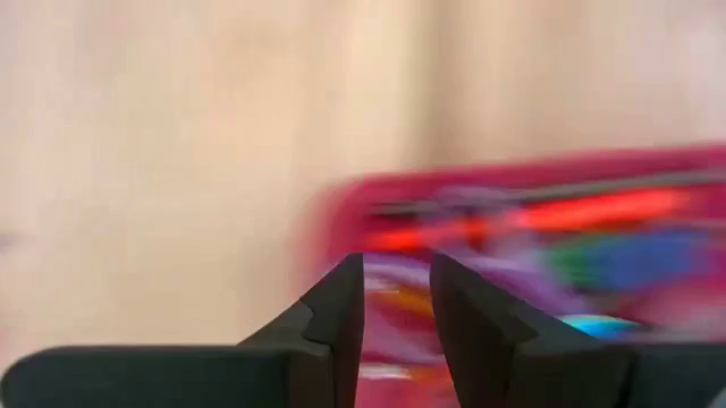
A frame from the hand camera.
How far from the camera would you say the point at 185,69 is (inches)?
Approximately 7 inches
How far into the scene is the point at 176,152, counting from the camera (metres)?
Approximately 0.17 metres
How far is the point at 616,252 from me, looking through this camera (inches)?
Approximately 6 inches
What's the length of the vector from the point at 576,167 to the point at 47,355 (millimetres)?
Approximately 193 millimetres
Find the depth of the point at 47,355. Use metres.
Approximately 0.04 metres
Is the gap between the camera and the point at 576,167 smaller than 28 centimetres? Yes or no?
Yes
